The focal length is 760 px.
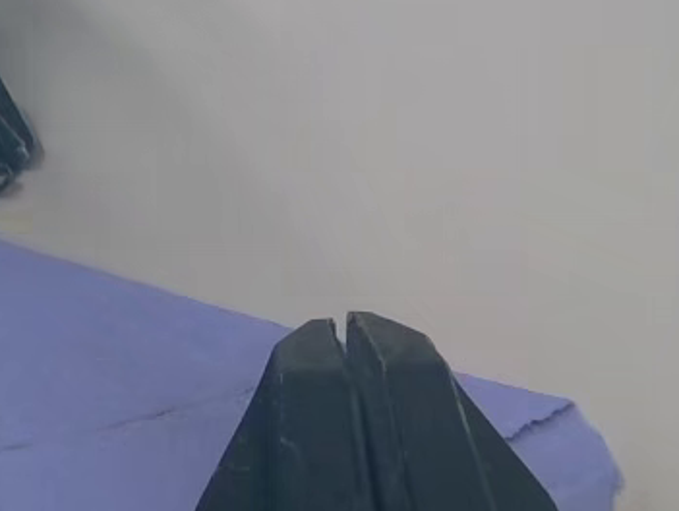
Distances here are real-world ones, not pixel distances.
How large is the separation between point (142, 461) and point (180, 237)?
0.037 m

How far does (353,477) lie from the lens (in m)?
0.064

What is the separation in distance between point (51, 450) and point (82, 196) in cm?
4.4

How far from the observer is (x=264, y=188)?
0.126 m

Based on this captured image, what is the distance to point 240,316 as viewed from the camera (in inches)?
4.36

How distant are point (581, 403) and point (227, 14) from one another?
0.106 m

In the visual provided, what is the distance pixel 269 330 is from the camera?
0.350 ft

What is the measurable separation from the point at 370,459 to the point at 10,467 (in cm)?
5.4

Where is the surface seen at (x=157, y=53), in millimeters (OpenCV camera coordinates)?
(-36, -40, 149)

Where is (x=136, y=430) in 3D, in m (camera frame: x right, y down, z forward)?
(-0.027, 0.023, 0.099)

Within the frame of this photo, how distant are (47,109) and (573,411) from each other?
0.338 feet

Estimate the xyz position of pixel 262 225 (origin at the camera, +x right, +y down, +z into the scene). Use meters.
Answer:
(-0.012, -0.005, 0.121)

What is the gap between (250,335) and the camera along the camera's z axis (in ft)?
0.360

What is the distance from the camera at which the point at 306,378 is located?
7.3 cm

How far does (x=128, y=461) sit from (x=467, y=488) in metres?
0.049

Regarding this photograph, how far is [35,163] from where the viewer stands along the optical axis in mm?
127

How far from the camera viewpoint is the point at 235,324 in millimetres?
112

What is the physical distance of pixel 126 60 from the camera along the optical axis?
0.147 meters
